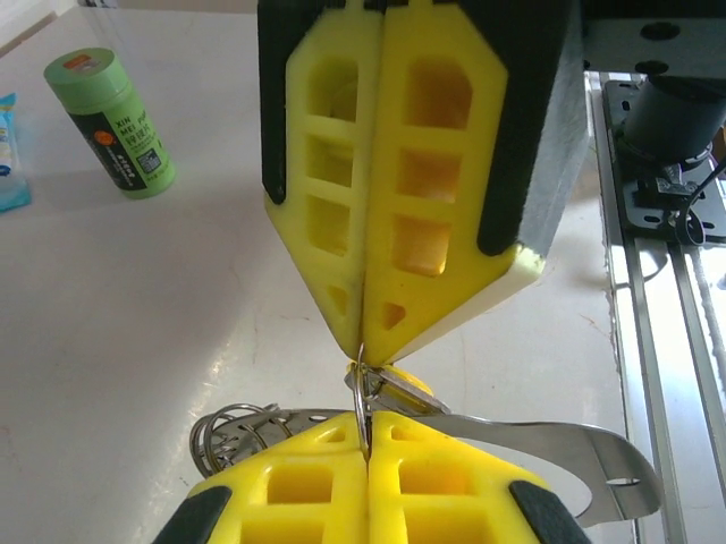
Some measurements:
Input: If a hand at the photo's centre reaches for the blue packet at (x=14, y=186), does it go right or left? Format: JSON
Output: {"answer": "left"}
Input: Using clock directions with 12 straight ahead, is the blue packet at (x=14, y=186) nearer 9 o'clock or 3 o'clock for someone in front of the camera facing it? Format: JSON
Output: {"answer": "3 o'clock"}
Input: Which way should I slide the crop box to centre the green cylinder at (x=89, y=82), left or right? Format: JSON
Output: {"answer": "left"}
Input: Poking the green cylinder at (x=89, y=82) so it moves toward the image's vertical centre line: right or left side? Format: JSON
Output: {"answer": "left"}
